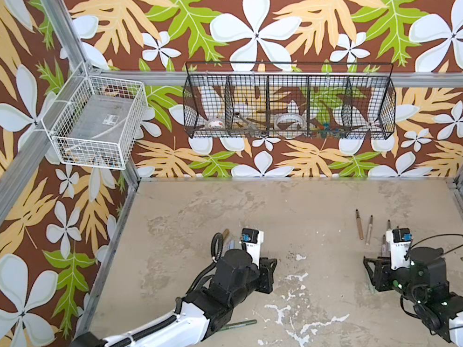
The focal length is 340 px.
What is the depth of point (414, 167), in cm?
122.7
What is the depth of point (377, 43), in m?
0.883
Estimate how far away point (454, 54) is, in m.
0.913
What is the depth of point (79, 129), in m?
0.854
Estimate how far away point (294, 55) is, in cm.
91.2
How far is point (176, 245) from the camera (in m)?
1.052
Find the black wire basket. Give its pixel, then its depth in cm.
(230, 100), 97.9 cm
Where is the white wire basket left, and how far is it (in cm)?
(96, 121), 86.9 cm
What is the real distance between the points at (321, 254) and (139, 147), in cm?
70.6
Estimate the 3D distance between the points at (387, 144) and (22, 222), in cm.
103.5
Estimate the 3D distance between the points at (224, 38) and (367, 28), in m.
0.363
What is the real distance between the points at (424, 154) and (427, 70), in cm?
32.1
